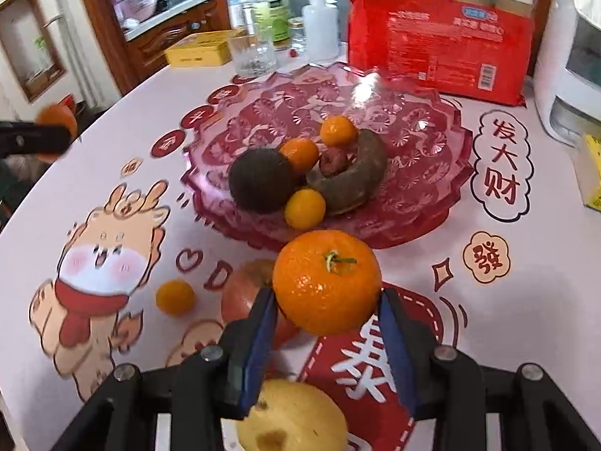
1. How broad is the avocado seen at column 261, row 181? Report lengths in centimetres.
The span of the avocado seen at column 261, row 181 from edge to edge is 5.6 centimetres.
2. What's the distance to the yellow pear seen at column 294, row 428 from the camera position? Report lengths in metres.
The distance between the lens and the yellow pear seen at column 294, row 428 is 0.139 metres.
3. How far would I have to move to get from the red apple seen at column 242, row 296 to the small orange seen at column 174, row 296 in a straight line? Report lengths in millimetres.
Straight-line distance, the red apple seen at column 242, row 296 to the small orange seen at column 174, row 296: 81 millimetres.
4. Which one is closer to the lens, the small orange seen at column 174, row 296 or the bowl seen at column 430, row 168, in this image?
The nearer to the camera, of the small orange seen at column 174, row 296 and the bowl seen at column 430, row 168, is the small orange.
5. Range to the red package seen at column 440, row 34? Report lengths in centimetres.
In this image, the depth of the red package seen at column 440, row 34 is roughly 34.4 centimetres.
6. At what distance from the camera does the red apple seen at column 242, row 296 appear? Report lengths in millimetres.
In this image, the depth of the red apple seen at column 242, row 296 is roughly 193 millimetres.
